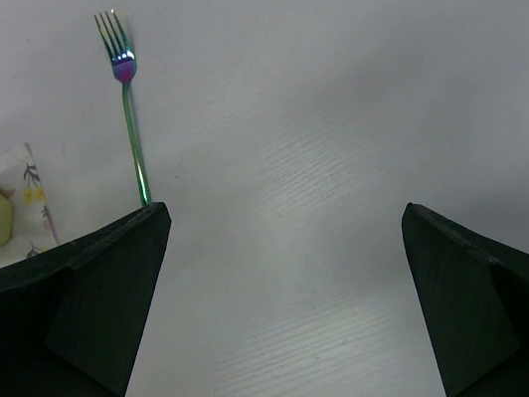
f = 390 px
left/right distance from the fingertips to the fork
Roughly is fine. Looks like 15 centimetres left.
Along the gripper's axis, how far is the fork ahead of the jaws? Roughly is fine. It's 22 centimetres.
